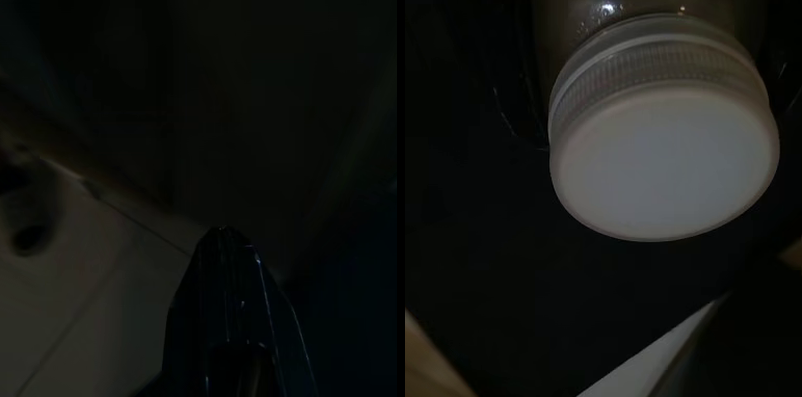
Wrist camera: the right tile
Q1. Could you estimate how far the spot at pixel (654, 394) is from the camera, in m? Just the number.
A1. 0.711

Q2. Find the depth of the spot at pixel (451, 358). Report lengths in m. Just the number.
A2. 0.753

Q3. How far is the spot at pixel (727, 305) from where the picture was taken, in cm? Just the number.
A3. 68.2

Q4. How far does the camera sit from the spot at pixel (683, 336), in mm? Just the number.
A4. 704

